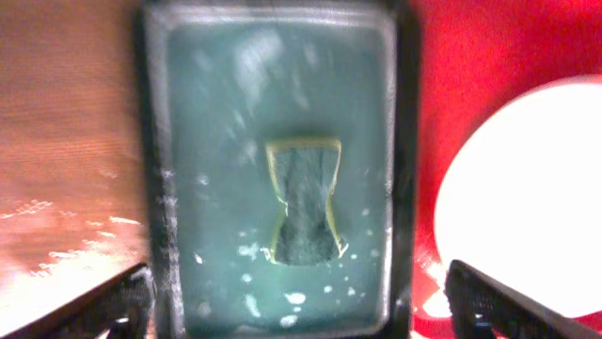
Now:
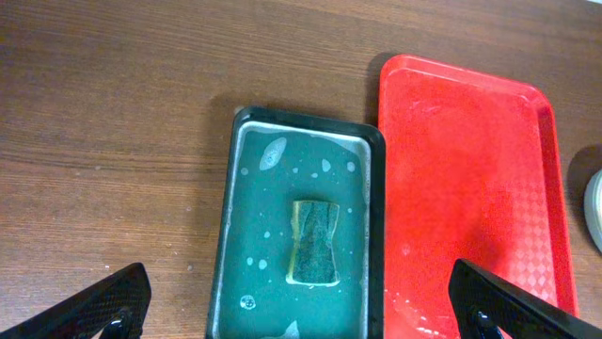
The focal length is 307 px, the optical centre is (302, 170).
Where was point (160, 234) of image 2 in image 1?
[79, 215]
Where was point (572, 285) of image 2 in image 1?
out of view
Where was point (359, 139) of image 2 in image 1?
[373, 20]
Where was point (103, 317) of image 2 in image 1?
on the gripper
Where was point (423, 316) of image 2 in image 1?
hidden
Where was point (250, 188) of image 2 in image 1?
[195, 132]
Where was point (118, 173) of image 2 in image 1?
out of view
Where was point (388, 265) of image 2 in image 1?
[420, 220]
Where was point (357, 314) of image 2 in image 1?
[375, 289]
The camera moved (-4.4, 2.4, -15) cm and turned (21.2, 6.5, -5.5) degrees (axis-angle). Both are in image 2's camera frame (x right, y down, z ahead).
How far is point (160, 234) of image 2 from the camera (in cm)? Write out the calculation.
Same point in image 1: (79, 215)
Lens distortion: small
Without the rotation = (79, 215) rotated by (-21.2, -6.5, 5.5) degrees = (-25, 326)
Parallax in x = -25 − 160 = -185 px
Pixels from centre = -25 − 302 = -327 px
Depth = (focal length × move right − pixels from centre × move ahead) / parallax = (307 × (-4.4) − (-327) × (-15)) / (-185) = (-1350.8 − 4905) / (-185) = -6255.8 / (-185) = 33.8 cm
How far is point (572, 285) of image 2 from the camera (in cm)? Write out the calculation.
Same point in image 1: out of view, so can't triangulate
Depth by eye ≈ 42.1 cm
